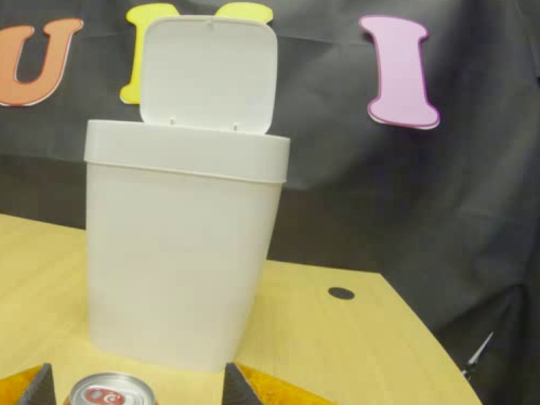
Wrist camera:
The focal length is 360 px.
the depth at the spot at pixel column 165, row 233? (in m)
0.322 m
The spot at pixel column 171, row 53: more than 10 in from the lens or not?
Yes
